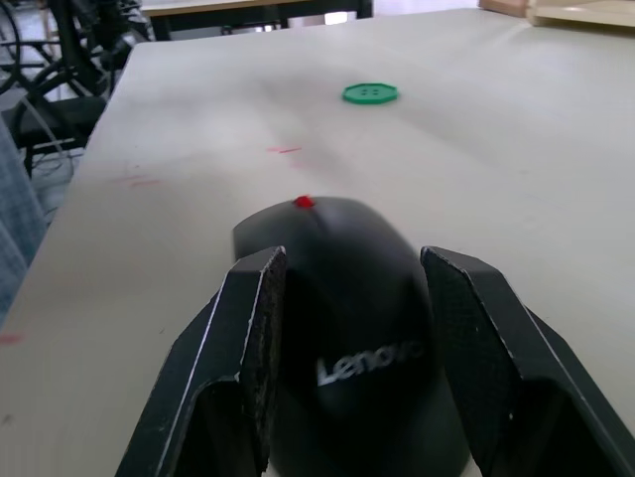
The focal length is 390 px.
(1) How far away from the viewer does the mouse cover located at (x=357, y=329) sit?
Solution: 0.085 m.
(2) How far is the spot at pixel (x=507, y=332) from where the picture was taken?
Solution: 0.063 m.
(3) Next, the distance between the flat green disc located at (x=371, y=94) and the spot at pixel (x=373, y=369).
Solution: 0.271 m.
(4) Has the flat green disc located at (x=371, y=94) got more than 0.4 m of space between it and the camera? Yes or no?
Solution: No.
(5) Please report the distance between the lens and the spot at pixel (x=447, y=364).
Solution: 0.083 m.
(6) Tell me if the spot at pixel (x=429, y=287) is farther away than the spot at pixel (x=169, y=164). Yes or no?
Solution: No.
